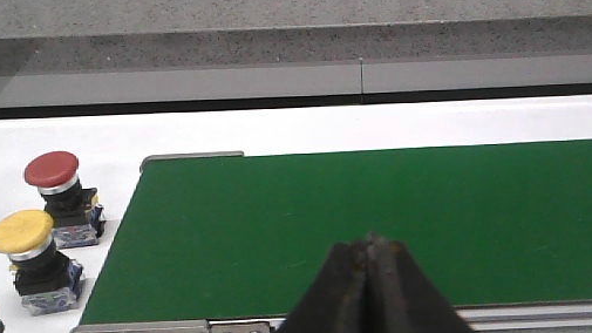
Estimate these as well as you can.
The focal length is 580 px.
If a loop walks image rows from top to bottom, which of the red button located at (53, 168) or the yellow button located at (25, 230) does it hit last? the yellow button
In a coordinate system for this image where y increases upward, would the red button located at (53, 168) get a lower y value than the yellow button located at (25, 230)? no
